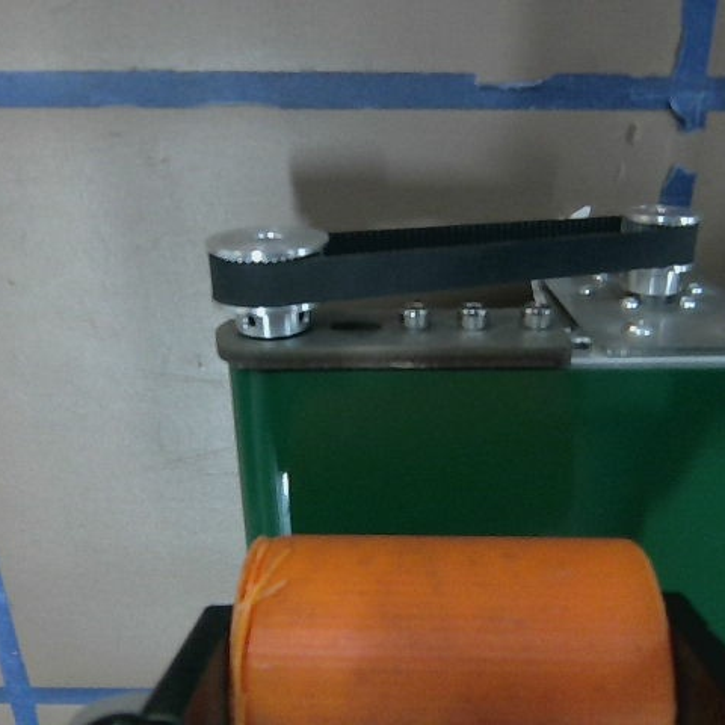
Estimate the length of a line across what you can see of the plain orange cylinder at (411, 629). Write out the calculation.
True size ≈ 8.3 cm
Opposite edges: (231, 629), (666, 629)
Size in pixels = 666 - 231 = 435 px
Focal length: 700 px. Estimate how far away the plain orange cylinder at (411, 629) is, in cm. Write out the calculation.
Depth = focal length × true size / size in pixels = 700 × 8.3 / 435 = 13.4 cm
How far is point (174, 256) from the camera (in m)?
0.222
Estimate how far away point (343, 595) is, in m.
0.140
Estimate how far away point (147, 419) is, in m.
0.244
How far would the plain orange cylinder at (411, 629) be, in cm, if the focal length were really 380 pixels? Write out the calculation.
Depth = focal length × true size / size in pixels = 380 × 8.3 / 435 = 7.3 cm
